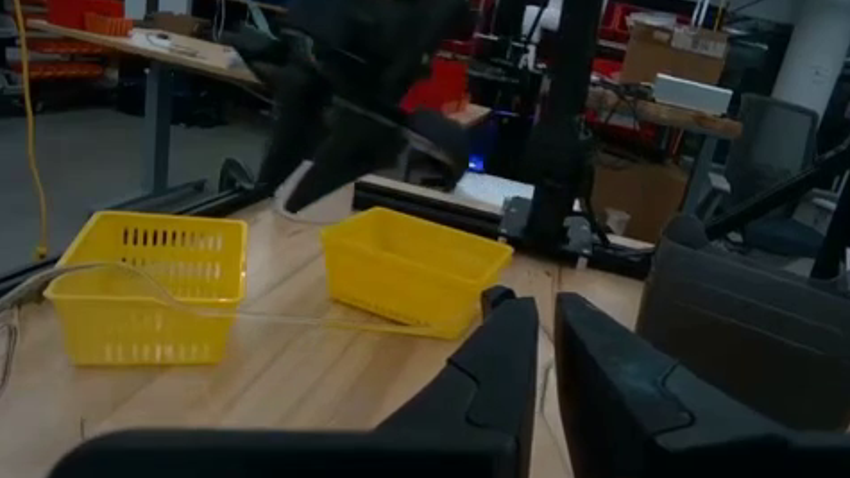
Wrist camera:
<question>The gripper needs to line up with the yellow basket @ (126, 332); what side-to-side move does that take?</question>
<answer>0.251 metres to the left, more or less.</answer>
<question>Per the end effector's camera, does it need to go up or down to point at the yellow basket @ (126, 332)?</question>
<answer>Head down to aim at the yellow basket @ (126, 332).</answer>
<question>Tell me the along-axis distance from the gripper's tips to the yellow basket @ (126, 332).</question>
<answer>Something like 0.223 metres.</answer>
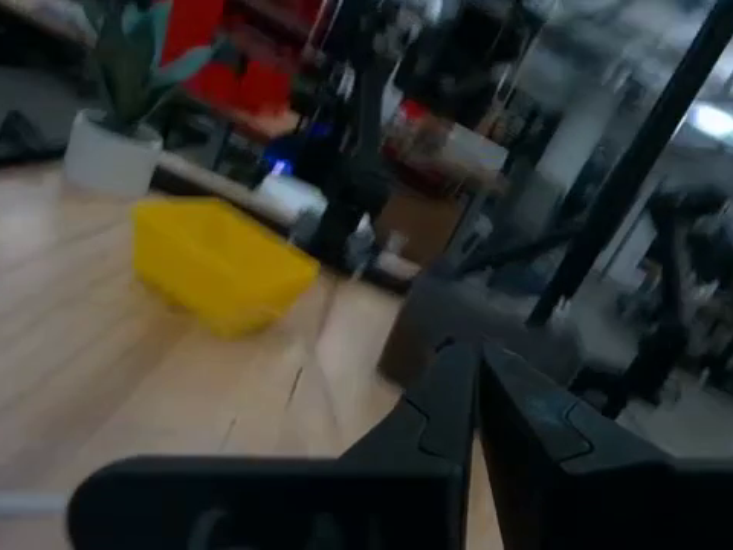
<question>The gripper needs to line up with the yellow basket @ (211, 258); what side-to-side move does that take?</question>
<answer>0.213 metres to the left, more or less.</answer>
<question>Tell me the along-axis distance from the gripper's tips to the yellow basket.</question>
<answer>Something like 0.327 metres.</answer>
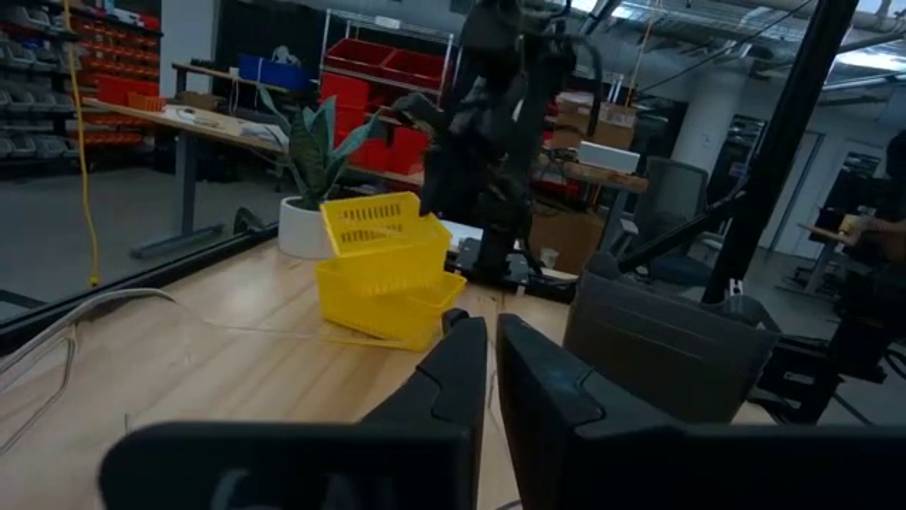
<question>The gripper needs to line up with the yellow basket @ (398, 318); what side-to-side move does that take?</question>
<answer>0.074 metres to the left, more or less.</answer>
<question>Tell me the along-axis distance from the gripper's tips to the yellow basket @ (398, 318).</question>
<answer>Something like 0.345 metres.</answer>
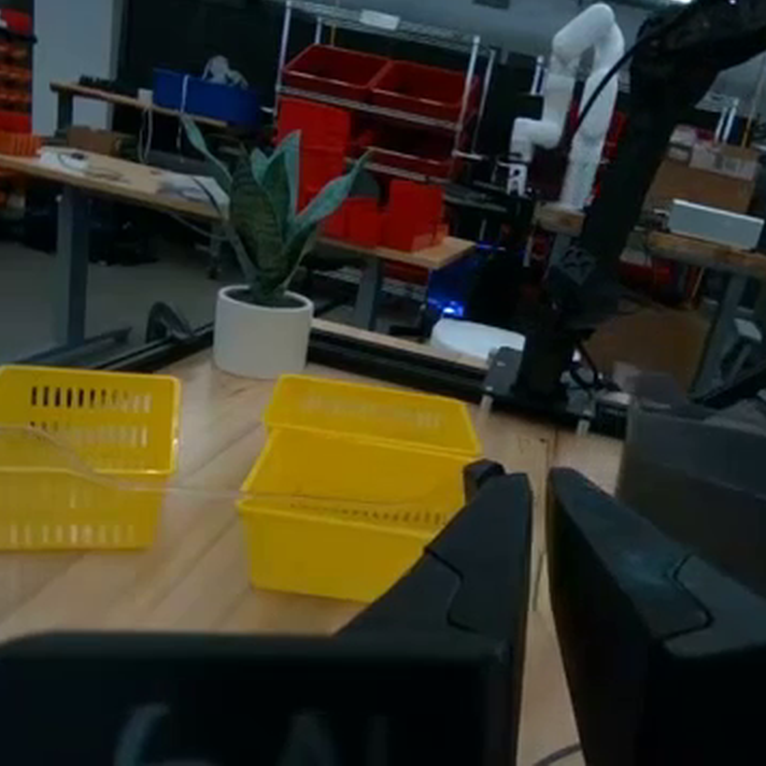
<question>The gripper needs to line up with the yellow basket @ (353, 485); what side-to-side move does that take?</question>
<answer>0.106 metres to the left, more or less.</answer>
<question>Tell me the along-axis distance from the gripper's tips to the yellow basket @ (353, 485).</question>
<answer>Something like 0.348 metres.</answer>
